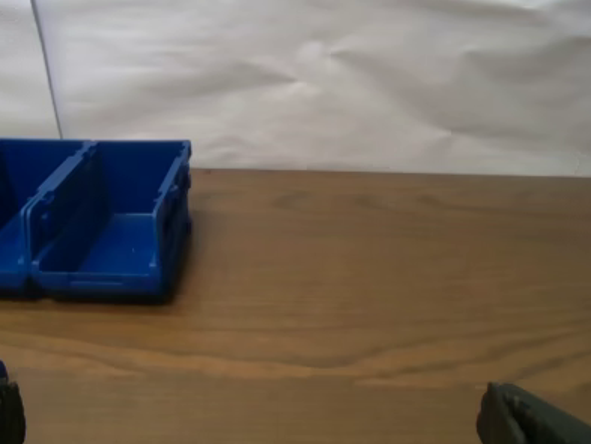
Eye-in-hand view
Estimate how far from the lens the point at x=471, y=328 is. (in m) Number only.
0.373
does the point at x=27, y=258 sit closer to the lens than the point at x=327, y=423 does
Return a boolean.
False
The point at x=181, y=137 further away than the point at x=480, y=345? Return a boolean.
True
I need to know if the point at x=104, y=11 is closer than 0.3 m to the camera. Return a boolean.
False
Depth to the point at x=161, y=127, please. (in m) Number only.
0.586
Estimate the real-world distance between the point at x=327, y=423 and the point at x=181, y=137. (in m) Number only.
0.406
